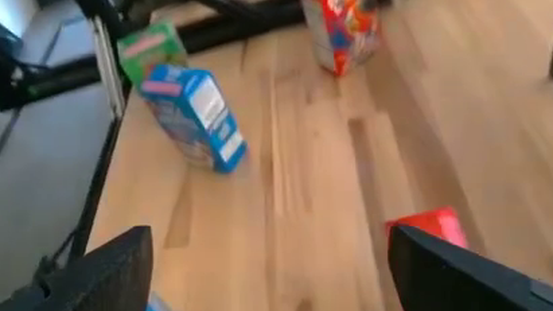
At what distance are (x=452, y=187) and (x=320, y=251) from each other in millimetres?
134

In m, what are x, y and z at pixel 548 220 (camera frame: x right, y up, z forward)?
(0.219, -0.053, 0.373)

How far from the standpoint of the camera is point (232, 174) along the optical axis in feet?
1.645

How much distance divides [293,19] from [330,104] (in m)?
0.199

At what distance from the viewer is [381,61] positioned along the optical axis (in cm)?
55.8

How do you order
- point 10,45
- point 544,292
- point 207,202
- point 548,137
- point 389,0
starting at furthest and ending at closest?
point 10,45 > point 389,0 > point 207,202 > point 548,137 > point 544,292

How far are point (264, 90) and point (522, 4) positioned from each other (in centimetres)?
32.5

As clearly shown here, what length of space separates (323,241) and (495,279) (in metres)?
0.342

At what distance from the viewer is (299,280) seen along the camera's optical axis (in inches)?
15.50

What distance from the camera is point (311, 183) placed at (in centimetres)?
46.2

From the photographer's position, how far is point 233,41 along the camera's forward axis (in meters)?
0.688

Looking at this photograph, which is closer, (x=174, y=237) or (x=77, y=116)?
(x=174, y=237)

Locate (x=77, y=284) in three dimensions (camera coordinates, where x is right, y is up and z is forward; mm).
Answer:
(-34, -22, 70)

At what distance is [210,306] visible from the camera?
0.399 m

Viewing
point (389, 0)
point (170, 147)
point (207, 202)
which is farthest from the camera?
point (389, 0)

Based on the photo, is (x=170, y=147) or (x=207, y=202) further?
(x=170, y=147)

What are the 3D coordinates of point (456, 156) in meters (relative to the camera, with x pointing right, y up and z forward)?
(0.171, -0.002, 0.437)

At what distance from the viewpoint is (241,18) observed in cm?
65.9

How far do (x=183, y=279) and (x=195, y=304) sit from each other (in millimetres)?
33

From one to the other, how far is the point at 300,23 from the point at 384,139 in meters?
0.273

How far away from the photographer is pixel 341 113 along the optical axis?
1.698 feet

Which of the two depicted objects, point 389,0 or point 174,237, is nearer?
point 174,237

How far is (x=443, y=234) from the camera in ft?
0.811
